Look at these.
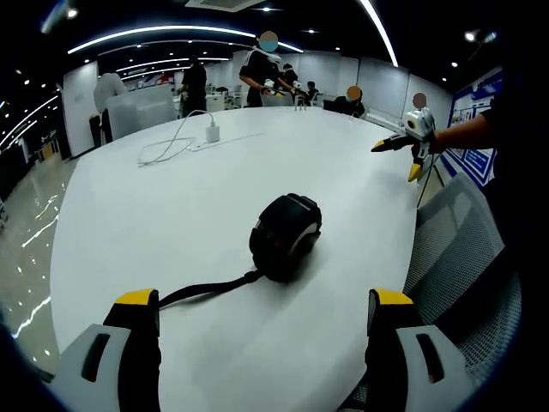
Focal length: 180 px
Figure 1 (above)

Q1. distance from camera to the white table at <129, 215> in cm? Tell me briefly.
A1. The depth is 26cm.

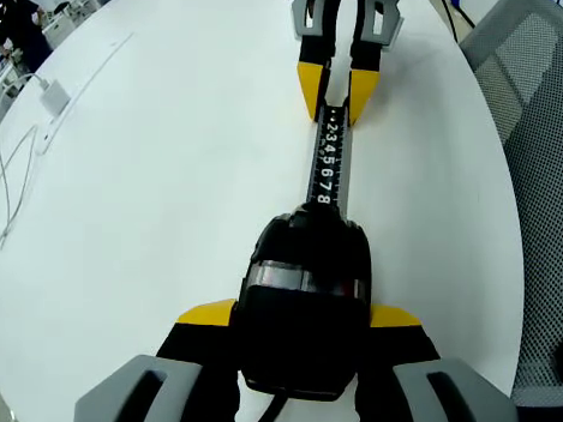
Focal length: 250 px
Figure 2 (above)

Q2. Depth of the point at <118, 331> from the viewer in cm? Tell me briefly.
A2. It's roughly 15cm from the lens.

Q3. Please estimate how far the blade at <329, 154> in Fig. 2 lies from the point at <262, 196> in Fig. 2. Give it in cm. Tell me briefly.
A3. 6cm or so.

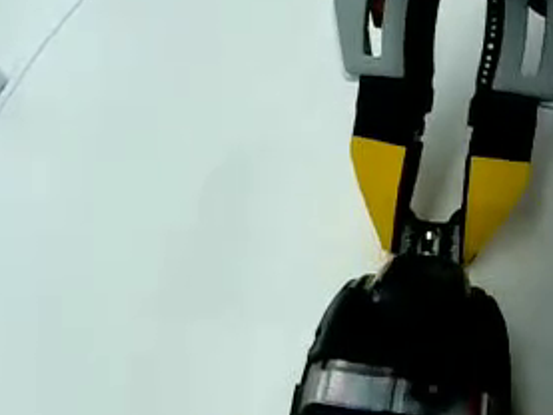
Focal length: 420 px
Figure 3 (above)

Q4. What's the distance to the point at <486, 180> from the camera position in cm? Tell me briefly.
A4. 13cm or so.

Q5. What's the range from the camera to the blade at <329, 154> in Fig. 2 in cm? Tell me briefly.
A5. It's 18cm away.

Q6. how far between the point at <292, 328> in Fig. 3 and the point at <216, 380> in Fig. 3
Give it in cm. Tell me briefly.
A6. Estimated: 4cm.

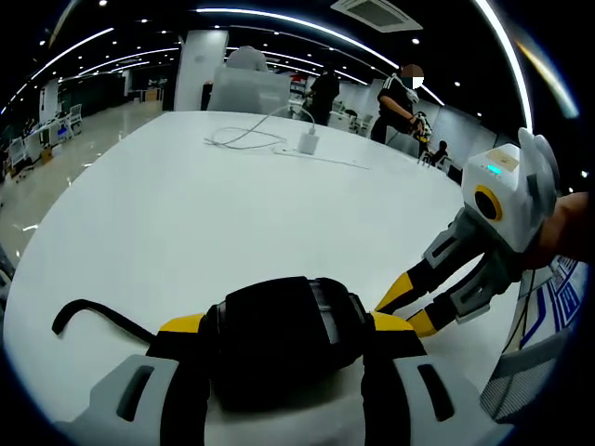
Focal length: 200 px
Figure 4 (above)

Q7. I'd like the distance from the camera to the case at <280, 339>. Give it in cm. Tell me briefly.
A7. Approximately 6cm.

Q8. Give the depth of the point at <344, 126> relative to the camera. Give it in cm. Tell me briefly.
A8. About 308cm from the camera.

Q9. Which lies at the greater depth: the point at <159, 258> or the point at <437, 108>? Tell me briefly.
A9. That would be the point at <437, 108>.

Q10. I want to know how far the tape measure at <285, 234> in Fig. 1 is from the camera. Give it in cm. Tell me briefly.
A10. Approximately 16cm.

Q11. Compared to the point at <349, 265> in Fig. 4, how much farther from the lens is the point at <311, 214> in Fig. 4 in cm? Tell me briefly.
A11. Just about 6cm.

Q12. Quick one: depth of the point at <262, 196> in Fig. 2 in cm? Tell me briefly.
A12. 18cm, roughly.

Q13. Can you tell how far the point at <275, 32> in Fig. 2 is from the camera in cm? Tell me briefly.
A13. The depth is 27cm.

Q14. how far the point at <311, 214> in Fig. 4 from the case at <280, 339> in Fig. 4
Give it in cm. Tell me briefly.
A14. Around 22cm.

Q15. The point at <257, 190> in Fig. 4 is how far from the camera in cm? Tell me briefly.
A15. 29cm from the camera.

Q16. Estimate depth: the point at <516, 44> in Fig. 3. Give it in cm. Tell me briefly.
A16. Looks like 11cm.

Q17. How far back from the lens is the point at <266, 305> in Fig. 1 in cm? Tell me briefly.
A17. 18cm.

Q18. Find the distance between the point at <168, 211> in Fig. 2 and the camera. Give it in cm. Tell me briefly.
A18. Around 19cm.

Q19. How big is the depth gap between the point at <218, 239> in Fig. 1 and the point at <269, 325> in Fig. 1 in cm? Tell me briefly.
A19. It's 8cm deeper.

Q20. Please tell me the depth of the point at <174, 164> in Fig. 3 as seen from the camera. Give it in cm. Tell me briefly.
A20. 23cm or so.

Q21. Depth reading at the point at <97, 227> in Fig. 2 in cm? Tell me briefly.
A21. It's 19cm away.

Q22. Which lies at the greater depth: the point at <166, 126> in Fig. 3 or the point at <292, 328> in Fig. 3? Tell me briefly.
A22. The more distant is the point at <166, 126> in Fig. 3.

